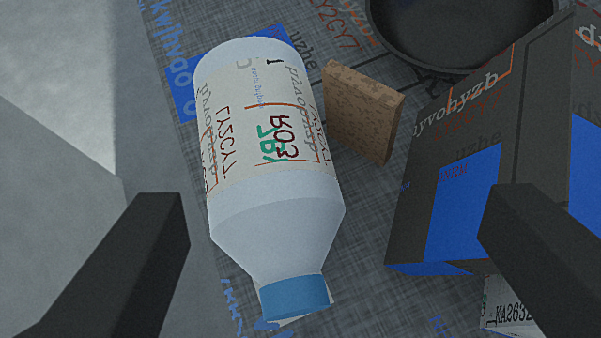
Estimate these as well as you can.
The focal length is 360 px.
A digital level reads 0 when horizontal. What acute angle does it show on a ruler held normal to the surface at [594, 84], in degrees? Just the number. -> 65
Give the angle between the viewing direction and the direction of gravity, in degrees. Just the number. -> 26
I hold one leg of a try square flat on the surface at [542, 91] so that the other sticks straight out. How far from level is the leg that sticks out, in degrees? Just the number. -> 25
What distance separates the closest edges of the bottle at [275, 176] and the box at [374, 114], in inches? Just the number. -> 0.2
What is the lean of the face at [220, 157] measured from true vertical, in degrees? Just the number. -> 58
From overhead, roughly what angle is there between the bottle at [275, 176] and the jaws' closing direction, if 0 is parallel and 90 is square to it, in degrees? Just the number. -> 79
